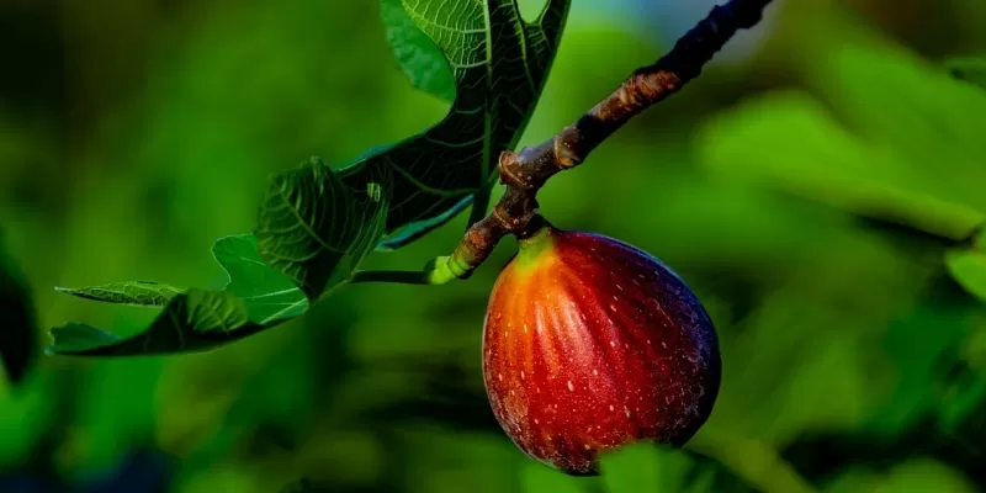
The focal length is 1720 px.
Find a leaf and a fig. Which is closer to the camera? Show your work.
Leaf: pixel (196, 311), depth ≈ 30.7 cm
Fig: pixel (594, 351), depth ≈ 34.5 cm
Comparison: 30.7 < 34.5
Answer: leaf
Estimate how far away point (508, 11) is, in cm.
35.4
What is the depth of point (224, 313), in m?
0.312
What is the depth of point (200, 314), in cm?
30.7
